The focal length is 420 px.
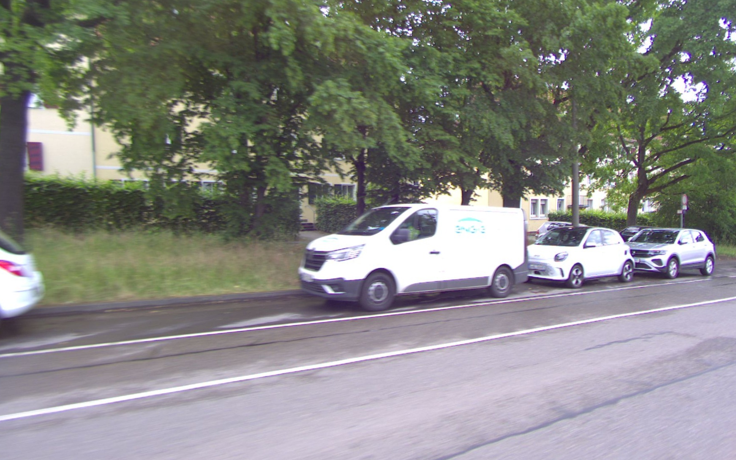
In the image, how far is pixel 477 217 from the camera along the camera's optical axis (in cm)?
856

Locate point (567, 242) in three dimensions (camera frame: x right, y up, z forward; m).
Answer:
(5.19, -0.31, 10.63)

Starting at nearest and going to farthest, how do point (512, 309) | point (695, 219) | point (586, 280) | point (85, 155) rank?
point (512, 309) < point (586, 280) < point (85, 155) < point (695, 219)

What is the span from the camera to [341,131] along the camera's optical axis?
8883 mm

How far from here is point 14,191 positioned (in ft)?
33.0

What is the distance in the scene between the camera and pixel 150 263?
9.01m

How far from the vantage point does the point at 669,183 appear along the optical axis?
2471cm

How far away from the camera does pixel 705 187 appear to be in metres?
25.7

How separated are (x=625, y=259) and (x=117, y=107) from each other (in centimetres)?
1316

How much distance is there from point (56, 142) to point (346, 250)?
65.6ft

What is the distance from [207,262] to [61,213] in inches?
377

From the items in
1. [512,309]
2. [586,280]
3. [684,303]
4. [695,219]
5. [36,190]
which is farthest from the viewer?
[695,219]

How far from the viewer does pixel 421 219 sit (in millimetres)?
8851

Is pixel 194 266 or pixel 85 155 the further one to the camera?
pixel 85 155

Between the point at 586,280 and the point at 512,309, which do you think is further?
the point at 586,280

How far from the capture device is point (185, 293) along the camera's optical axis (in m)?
8.10

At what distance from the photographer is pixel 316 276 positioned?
7255mm

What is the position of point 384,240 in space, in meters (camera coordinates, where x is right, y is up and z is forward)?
(0.30, -0.18, 7.43)

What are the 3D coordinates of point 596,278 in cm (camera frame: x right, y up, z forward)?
(650, -133, 1158)

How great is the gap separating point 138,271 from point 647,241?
14268 millimetres

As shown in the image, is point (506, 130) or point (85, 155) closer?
point (506, 130)

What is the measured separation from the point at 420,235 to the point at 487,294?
208 centimetres

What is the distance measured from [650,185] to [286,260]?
24.7m
